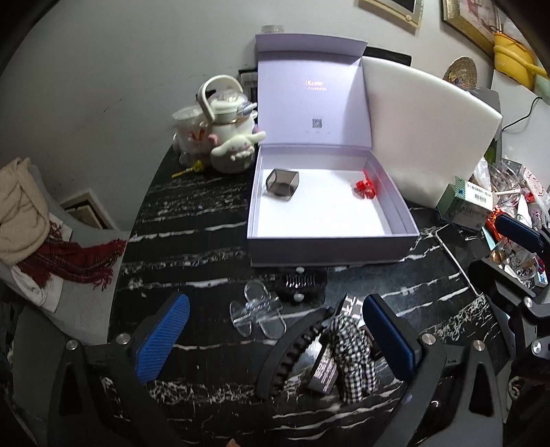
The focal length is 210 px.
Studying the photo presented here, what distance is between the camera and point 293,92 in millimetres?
344

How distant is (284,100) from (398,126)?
220mm

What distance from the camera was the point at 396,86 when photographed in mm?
251

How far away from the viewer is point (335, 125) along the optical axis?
35.8cm

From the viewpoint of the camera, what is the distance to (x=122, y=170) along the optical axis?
601 millimetres

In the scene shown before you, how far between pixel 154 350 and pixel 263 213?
11.11 inches

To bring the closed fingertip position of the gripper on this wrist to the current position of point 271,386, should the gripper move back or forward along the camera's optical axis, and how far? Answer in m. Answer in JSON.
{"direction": "forward", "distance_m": 0.036}

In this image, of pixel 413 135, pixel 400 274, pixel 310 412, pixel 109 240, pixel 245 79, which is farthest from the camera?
pixel 109 240

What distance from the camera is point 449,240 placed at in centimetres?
27.9

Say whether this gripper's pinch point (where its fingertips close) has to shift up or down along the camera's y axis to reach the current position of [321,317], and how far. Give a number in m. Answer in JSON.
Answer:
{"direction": "down", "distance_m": 0.059}

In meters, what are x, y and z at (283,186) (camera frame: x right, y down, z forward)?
(0.016, -0.075, 0.339)

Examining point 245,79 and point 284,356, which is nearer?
point 284,356

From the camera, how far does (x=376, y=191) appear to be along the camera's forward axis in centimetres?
35.3

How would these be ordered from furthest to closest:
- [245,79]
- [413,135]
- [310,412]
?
[245,79]
[413,135]
[310,412]

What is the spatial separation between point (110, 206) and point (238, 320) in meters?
0.843

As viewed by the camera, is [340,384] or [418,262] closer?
[340,384]

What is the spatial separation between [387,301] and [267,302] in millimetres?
155

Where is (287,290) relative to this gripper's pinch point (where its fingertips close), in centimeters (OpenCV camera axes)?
(1.5, 3.0, 10.0)

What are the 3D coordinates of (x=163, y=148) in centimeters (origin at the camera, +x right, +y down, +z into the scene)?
(-36.2, -27.5, 58.4)

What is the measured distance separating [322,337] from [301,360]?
0.035 metres

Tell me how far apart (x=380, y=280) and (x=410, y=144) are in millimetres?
246

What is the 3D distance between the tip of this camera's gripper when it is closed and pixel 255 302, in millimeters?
101

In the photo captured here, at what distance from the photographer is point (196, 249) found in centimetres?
29.9

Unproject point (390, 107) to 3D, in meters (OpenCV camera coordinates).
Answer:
(0.209, -0.226, 0.288)

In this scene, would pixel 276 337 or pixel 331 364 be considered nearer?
pixel 331 364

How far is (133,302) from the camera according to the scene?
0.241 metres

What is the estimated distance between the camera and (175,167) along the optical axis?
0.456 meters
